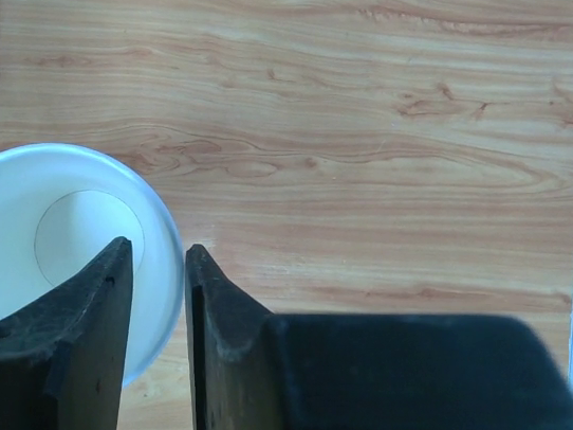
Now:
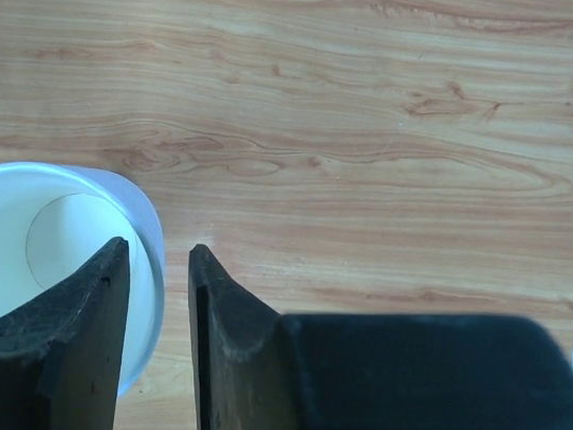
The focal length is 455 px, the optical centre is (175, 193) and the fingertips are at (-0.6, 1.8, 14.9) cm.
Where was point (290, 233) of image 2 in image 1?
[289, 233]
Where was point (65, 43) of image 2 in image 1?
[65, 51]
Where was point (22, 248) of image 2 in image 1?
[31, 247]
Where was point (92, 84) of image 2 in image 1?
[92, 90]
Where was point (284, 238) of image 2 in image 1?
[284, 238]
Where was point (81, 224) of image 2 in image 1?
[92, 221]
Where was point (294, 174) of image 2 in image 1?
[291, 175]
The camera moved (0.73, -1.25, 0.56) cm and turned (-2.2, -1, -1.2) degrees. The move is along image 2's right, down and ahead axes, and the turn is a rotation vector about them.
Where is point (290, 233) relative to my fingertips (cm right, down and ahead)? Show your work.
Same point in image 1: (289, 233)
Lens distortion: small
With the camera's turn undone = (289, 233) rotated by (2.2, 1, 1.2) degrees = (296, 218)
Disparity in y = 218 - 233 = -15 px
Pixels from centre = 218 - 193 = 25 px
Depth = (focal length · move down - pixels from centre · move ahead) / disparity = (455 · (-1.25) - 25 · 0.56) / (-15) = (-568.75 - 14) / (-15) = -582.75 / (-15) = 38.9 cm
Right of the camera = (x - centre x) · depth / focal length = (290 - 175) · 38.9 / 455 = 9.8 cm
Down from the camera = (y - centre y) · depth / focal length = (233 - 193) · 38.9 / 455 = 3.4 cm
Offset = (right, down, depth) - fingertips = (9.8, 3.4, 38.9) - (-0.6, 1.8, 14.9) = (10.4, 1.6, 24.0) cm
Would closing now pinch that exact spot? no
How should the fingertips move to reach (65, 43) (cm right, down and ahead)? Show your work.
Same point in image 1: (65, 51)
Lens distortion: small
With the camera's turn undone = (65, 51) rotated by (2.2, 1, 1.2) degrees = (75, 30)
Disparity in y = 30 - 43 = -13 px
Pixels from centre = 30 - 193 = -163 px
Depth = (focal length · move down - pixels from centre · move ahead) / disparity = (455 · (-1.25) - (-163) · 0.56) / (-13) = (-568.75 - (-91.28)) / (-13) = -477.47 / (-13) = 36.7 cm
Right of the camera = (x - centre x) · depth / focal length = (65 - 175) · 36.7 / 455 = -8.9 cm
Down from the camera = (y - centre y) · depth / focal length = (43 - 193) · 36.7 / 455 = -12.1 cm
Offset = (right, down, depth) - fingertips = (-8.9, -12.1, 36.7) - (-0.6, 1.8, 14.9) = (-8.3, -13.9, 21.8) cm
Would closing now pinch that exact spot? no
